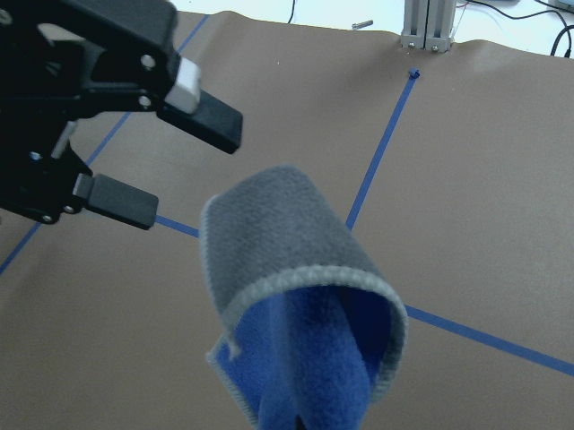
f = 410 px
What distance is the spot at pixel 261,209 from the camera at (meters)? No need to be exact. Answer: approximately 0.15 meters
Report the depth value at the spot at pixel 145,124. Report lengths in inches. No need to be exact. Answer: approximately 25 inches
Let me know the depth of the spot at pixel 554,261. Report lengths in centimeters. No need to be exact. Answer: approximately 41 centimeters
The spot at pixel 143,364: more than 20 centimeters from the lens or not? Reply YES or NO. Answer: YES
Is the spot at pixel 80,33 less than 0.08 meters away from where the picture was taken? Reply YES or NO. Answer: NO
